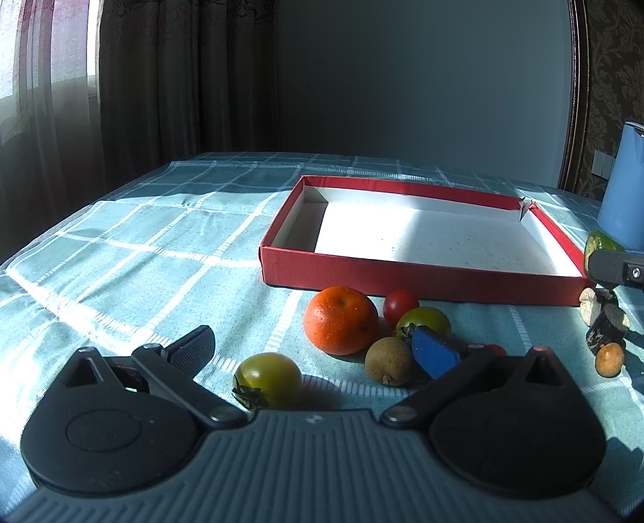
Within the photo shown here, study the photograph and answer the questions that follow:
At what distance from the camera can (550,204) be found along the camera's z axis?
443 mm

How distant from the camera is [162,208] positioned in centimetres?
36.9

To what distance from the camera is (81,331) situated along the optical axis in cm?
17.1

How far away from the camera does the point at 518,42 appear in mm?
706

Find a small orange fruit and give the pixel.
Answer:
(610, 359)

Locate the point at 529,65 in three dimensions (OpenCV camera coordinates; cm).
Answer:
(79.9, -70.8, 72.7)

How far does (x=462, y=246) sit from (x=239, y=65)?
44.98 inches

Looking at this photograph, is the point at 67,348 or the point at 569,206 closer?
the point at 67,348

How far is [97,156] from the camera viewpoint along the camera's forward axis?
2.093ft

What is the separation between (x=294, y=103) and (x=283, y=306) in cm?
124.8

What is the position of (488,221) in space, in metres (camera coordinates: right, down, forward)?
(0.230, -0.046, 0.349)

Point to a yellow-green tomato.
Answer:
(425, 322)

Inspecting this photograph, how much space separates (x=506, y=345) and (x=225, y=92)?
110.1 centimetres

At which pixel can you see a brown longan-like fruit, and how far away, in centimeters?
(389, 360), 14.7 centimeters

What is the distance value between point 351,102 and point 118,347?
122.9 cm

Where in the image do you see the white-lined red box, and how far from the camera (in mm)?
[403,278], 210 mm

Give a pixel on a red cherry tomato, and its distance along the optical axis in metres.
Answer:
[401,306], 0.189 metres

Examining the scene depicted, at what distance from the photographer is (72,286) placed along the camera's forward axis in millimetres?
216

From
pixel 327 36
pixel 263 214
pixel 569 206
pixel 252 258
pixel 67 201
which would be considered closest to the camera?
pixel 252 258

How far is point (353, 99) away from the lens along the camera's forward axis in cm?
112.3

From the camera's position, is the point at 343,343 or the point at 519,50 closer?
the point at 343,343

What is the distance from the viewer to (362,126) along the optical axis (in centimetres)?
116.6
